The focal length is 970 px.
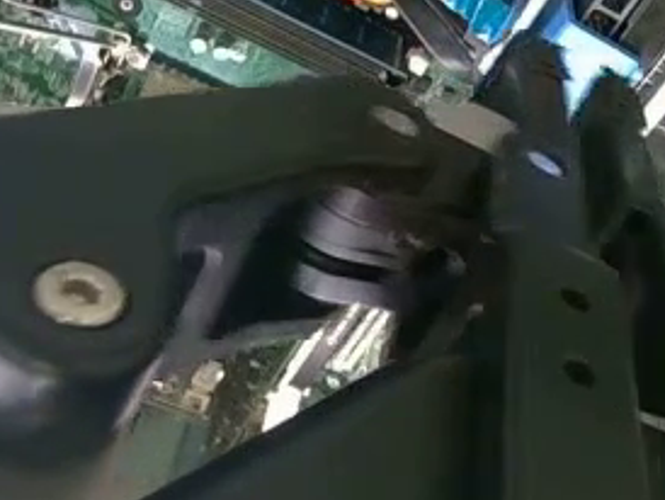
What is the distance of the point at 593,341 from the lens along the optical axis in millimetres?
85

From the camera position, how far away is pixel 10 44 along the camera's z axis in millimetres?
403

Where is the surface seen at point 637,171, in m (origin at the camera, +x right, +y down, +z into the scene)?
(0.043, -0.011, 0.132)

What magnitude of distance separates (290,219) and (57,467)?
3.6 cm

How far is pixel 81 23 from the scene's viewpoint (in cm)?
38.7

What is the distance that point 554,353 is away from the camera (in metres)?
0.082

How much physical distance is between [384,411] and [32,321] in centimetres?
2.7

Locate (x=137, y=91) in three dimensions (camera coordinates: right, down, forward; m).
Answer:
(-0.078, -0.065, 0.407)

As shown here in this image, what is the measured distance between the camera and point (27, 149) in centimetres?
8.5

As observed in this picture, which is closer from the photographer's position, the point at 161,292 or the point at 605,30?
the point at 161,292

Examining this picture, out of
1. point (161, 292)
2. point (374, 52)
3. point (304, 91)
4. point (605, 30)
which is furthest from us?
point (374, 52)

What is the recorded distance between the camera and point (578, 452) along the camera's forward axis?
7.2 cm

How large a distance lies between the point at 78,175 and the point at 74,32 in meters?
0.316

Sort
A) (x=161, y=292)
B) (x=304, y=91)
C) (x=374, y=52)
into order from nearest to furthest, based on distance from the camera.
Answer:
(x=161, y=292) < (x=304, y=91) < (x=374, y=52)

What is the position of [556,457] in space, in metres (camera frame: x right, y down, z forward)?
(0.017, 0.015, 0.071)

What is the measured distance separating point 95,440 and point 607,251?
3.02 inches

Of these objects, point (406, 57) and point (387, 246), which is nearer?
point (387, 246)

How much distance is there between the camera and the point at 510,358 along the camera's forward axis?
7.9 cm

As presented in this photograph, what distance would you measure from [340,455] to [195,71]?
0.342 metres

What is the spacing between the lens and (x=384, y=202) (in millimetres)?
105

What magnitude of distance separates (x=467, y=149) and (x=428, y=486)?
0.051 metres

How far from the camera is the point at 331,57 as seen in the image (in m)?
0.365
